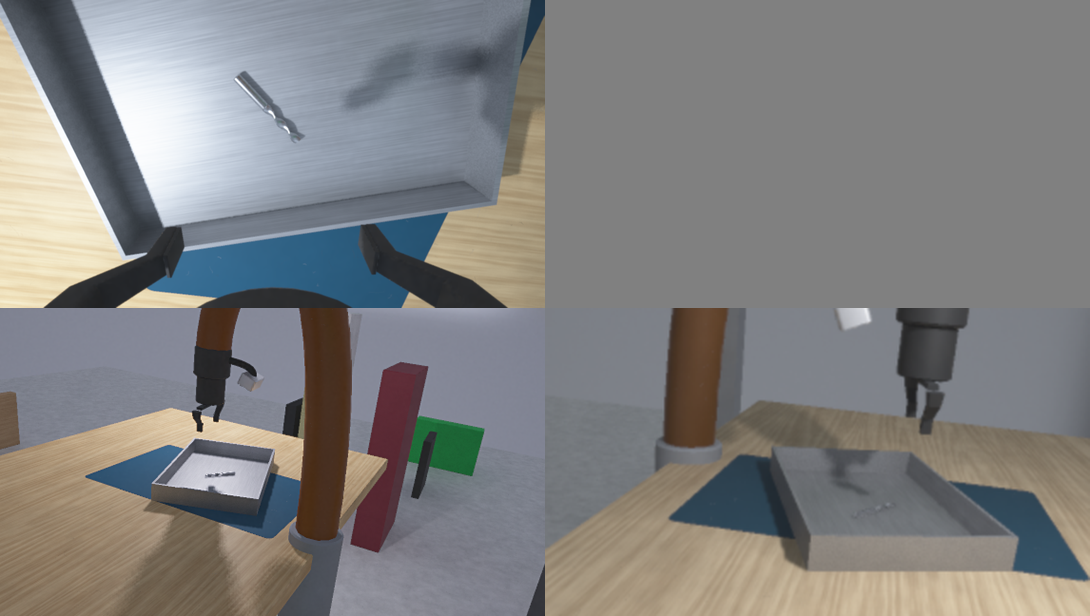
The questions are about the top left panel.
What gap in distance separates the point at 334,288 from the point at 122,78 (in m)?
0.271

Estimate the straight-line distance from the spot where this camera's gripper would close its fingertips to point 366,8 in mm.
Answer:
157

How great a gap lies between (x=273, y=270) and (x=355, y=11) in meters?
0.234

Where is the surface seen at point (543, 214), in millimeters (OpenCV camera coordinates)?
(247, 55, 240)

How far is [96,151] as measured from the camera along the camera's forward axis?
198 millimetres

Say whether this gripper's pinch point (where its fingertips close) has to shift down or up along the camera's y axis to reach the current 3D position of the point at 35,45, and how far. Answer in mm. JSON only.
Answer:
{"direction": "up", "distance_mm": 103}

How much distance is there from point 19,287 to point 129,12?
29.8 centimetres

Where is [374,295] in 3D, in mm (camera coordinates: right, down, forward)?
(107, 148, 276)

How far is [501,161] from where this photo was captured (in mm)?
182

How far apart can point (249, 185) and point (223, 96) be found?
7.6 centimetres

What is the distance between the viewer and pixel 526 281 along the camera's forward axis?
0.888 feet

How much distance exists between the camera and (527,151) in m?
0.216

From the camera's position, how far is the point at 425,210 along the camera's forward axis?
0.198m

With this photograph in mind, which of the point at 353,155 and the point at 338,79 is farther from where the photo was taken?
the point at 353,155

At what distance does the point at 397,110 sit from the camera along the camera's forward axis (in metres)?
0.199

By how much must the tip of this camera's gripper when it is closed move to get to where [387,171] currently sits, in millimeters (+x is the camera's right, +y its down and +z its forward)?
(96, -21, 102)

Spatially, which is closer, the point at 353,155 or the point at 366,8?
the point at 366,8

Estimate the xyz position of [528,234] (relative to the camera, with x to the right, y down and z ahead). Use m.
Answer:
(0.242, 0.076, 0.248)

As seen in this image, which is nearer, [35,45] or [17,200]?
[35,45]

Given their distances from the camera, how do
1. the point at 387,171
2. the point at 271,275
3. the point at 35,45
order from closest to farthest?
the point at 35,45
the point at 387,171
the point at 271,275

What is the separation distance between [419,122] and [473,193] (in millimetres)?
71

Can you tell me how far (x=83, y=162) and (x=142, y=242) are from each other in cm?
8.2

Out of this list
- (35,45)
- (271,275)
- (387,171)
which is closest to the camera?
(35,45)

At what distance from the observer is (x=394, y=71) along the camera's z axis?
0.189 metres

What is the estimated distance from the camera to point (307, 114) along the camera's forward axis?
20.0cm

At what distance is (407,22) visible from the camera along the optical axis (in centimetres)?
17.7

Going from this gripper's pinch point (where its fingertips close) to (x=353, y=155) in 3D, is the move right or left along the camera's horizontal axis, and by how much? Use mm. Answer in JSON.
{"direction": "right", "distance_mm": 66}
